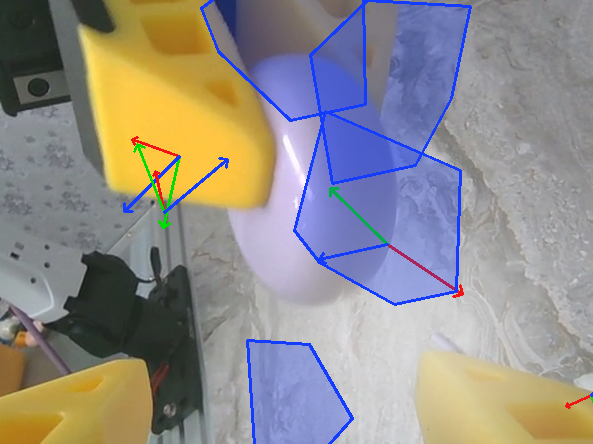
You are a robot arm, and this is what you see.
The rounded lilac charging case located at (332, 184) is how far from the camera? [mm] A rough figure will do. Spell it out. seventy-eight millimetres
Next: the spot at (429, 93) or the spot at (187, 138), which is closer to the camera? the spot at (187, 138)
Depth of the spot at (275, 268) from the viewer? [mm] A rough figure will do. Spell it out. eighty-nine millimetres
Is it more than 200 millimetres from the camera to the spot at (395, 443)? yes
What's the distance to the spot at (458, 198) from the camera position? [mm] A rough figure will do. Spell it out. four hundred millimetres
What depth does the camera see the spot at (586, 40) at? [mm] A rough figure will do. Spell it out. three hundred eighty-seven millimetres
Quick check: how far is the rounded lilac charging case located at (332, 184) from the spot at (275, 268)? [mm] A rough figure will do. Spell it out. twenty-one millimetres
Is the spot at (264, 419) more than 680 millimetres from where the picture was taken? no
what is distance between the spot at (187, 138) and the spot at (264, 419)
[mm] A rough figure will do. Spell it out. three hundred ninety-two millimetres
